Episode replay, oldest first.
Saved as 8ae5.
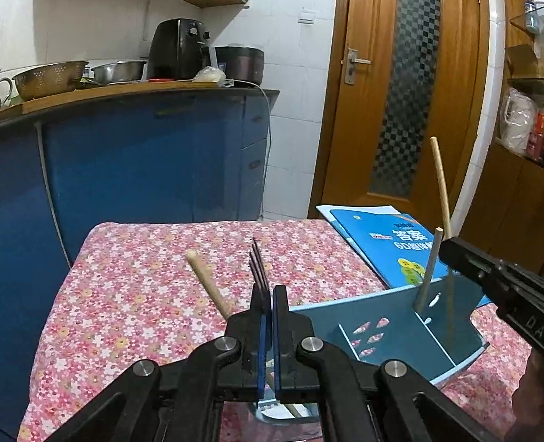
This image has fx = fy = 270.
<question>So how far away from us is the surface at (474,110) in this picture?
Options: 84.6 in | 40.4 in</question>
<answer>40.4 in</answer>
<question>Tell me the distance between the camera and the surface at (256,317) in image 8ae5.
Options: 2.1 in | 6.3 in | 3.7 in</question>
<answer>3.7 in</answer>
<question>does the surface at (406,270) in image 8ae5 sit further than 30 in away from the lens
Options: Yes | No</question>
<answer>No</answer>
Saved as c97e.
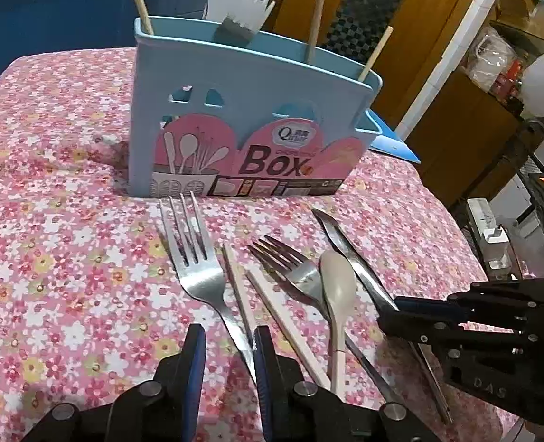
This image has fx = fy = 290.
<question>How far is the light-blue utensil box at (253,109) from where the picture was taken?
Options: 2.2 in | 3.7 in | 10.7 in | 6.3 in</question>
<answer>6.3 in</answer>
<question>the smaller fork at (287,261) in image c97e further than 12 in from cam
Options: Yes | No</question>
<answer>No</answer>
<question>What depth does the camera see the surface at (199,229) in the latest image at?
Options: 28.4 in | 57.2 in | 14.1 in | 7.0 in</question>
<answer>7.0 in</answer>
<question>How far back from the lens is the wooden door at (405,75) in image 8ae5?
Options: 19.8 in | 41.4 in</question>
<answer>41.4 in</answer>
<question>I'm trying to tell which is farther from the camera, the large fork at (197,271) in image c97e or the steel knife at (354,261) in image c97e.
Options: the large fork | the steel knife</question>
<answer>the steel knife</answer>
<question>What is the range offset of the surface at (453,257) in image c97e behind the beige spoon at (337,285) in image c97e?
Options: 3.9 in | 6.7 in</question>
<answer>3.9 in</answer>
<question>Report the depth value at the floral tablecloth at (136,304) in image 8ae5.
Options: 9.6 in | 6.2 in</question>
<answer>9.6 in</answer>
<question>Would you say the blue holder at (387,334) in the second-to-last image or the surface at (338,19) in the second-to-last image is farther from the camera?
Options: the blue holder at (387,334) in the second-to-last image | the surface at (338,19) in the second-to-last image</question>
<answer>the surface at (338,19) in the second-to-last image</answer>
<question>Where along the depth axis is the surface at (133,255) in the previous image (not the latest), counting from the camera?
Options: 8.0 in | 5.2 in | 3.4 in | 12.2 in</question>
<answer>12.2 in</answer>
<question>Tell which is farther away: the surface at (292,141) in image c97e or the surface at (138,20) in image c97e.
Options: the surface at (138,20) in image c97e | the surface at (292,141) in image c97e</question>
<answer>the surface at (292,141) in image c97e</answer>
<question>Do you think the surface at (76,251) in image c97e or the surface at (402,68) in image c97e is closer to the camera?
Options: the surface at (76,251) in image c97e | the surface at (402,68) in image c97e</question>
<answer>the surface at (76,251) in image c97e</answer>
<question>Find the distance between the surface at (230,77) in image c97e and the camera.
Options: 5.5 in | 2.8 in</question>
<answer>5.5 in</answer>
